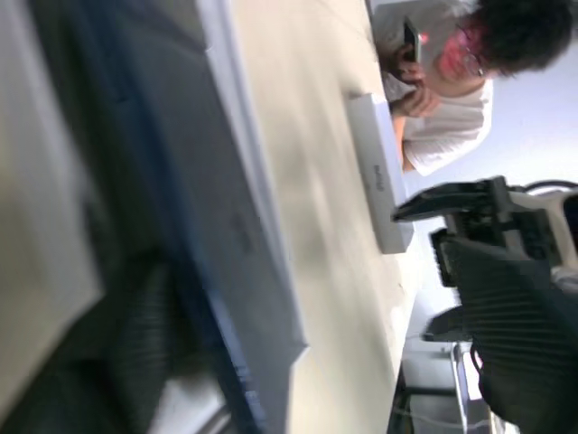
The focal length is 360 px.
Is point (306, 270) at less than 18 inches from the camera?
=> Yes
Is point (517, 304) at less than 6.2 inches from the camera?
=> Yes
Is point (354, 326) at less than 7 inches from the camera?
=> No
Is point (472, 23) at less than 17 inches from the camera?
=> No
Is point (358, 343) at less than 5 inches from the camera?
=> No
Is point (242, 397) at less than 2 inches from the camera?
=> No
